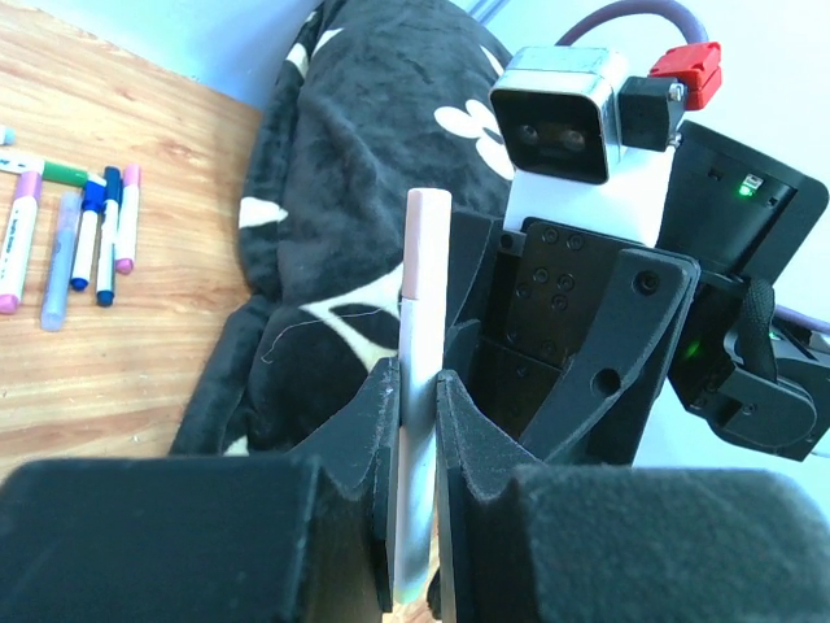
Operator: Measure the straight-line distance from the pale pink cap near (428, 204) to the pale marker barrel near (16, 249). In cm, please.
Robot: 30.3 cm.
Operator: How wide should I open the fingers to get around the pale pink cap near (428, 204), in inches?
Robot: 0.5 in.
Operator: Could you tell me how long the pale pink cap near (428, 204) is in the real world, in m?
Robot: 0.029 m.
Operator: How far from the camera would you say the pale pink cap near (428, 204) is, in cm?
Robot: 13.3 cm.
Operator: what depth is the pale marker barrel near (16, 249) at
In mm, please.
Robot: 305 mm.
